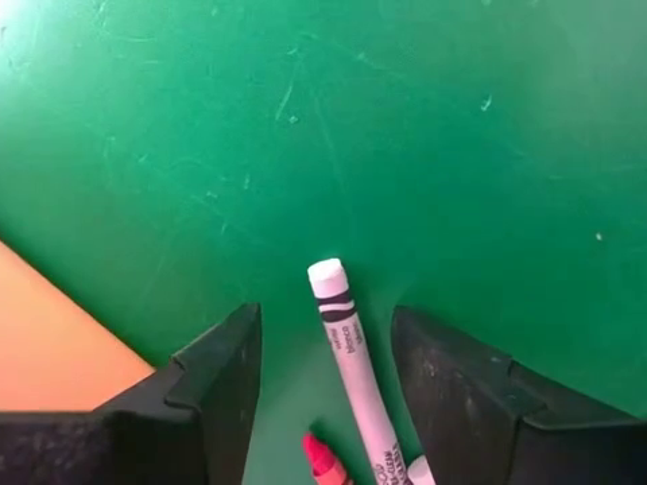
What is the distance between the spot at pixel (x=322, y=344) and the white crayon @ (x=353, y=371), measured point to point, in centimeters? 1.1
Could you tell me how far apart the spot at pixel (x=483, y=31) and the spot at pixel (x=359, y=260) really are, in centimeters? 5.3
What is the depth value of the spot at pixel (x=473, y=66), in centimeters? 8.7
Now determine: the white crayon @ (x=353, y=371) or the spot at pixel (x=483, y=31), which is farther from the camera? white crayon @ (x=353, y=371)
What's the camera depth reading for the spot at pixel (x=80, y=80), in centimeters? 11.1
What's the depth to the spot at pixel (x=359, y=260), in centimeters? 10.3
